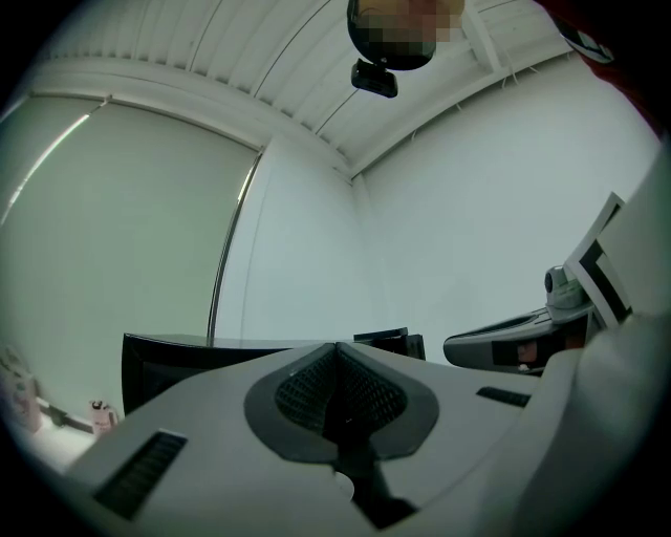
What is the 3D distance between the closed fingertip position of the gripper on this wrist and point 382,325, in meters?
1.287

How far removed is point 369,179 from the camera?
1982mm

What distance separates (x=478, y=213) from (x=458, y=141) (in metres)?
1.001

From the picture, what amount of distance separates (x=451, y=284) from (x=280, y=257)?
119.4 centimetres

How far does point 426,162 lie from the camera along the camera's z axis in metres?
1.452

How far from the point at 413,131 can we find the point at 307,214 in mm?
1718

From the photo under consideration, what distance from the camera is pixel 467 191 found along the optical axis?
1.075 metres

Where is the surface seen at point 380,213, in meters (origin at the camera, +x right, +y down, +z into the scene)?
(0.495, -0.602, 1.706)

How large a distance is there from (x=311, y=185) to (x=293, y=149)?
442 mm

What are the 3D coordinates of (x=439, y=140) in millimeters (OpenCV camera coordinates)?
(1227, -1503, 1375)

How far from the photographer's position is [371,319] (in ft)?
4.230

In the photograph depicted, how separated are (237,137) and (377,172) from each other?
1698 millimetres

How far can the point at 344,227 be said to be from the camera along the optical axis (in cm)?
142.4

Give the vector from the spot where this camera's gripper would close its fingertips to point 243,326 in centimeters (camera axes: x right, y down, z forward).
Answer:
(-43.6, 22.6, 53.6)

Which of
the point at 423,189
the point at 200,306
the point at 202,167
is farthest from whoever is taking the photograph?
the point at 423,189

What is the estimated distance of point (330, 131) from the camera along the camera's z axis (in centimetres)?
156.7

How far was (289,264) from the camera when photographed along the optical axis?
923 millimetres

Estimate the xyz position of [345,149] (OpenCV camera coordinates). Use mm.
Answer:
(119, -1534, 1792)

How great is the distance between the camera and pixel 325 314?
3.263 ft

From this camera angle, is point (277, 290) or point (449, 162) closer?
point (277, 290)

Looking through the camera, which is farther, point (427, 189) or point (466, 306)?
point (427, 189)

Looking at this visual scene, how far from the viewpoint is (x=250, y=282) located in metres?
0.727

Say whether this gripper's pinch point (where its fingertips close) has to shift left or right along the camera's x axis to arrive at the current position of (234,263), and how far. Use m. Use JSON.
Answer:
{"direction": "left", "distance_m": 0.507}

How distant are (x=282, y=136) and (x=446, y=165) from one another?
5.563 ft

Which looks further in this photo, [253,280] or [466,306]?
[466,306]

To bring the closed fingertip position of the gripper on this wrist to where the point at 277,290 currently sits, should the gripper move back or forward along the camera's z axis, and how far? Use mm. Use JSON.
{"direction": "forward", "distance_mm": 711}

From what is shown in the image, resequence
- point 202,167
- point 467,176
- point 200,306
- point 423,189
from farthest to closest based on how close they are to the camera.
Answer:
point 423,189, point 467,176, point 202,167, point 200,306
